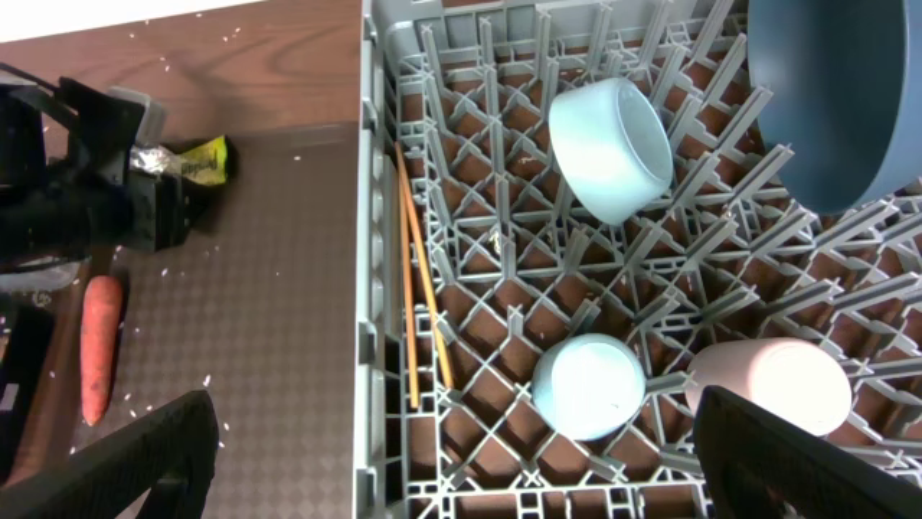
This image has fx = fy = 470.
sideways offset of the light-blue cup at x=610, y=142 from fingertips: 10.8 cm right.
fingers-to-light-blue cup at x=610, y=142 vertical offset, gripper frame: 0.8 cm up.
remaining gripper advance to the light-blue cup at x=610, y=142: 26.6 cm.
